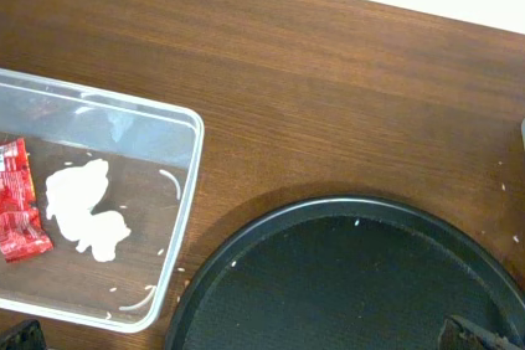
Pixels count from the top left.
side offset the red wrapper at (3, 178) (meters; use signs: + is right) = -0.24
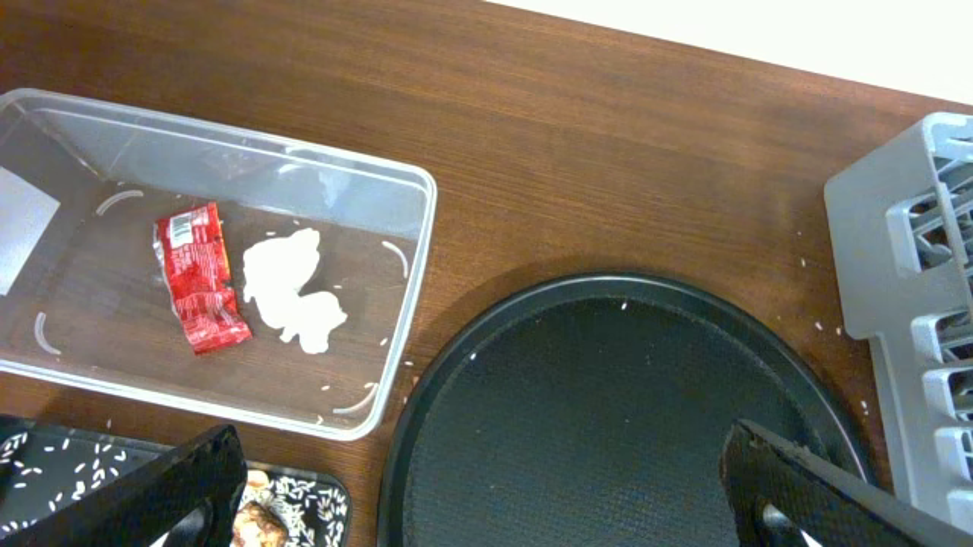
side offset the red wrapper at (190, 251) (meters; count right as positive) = -0.24
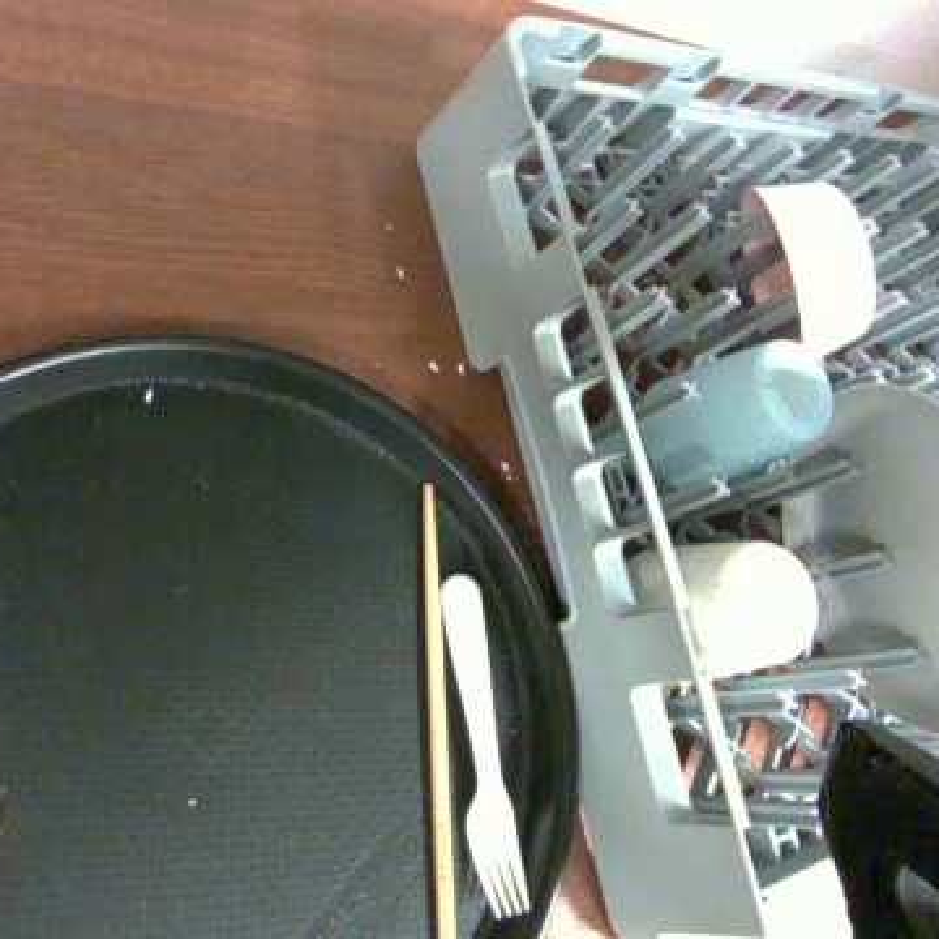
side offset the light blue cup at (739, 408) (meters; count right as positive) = 0.17
